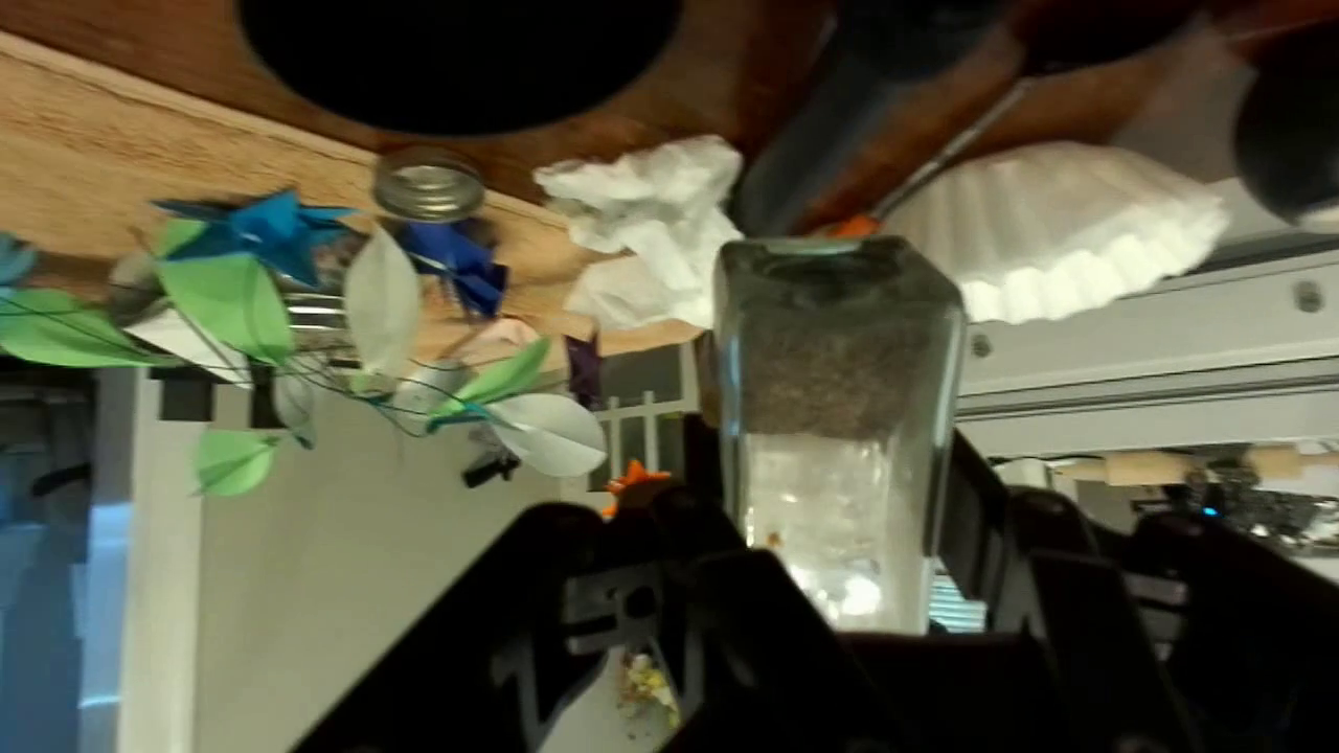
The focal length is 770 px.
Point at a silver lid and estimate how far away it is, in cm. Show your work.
Pixel: (425, 186)
Edges: (374, 180), (484, 188)
Size in pixels = √((484 - 374)² + (188 - 180)²) = 110 px
Actual size ≈ 4.3 cm
Depth = focal length · actual size / size in pixels = 770 · 4.3 / 110 = 30.1 cm
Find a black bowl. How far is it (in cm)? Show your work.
Pixel: (425, 66)
Edges: (270, 68), (645, 68)
Size in pixels = 645 - 270 = 375 px
Actual size ≈ 8.8 cm
Depth = focal length · actual size / size in pixels = 770 · 8.8 / 375 = 18.1 cm
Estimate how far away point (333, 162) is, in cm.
30.0
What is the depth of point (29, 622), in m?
3.31
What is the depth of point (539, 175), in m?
0.32
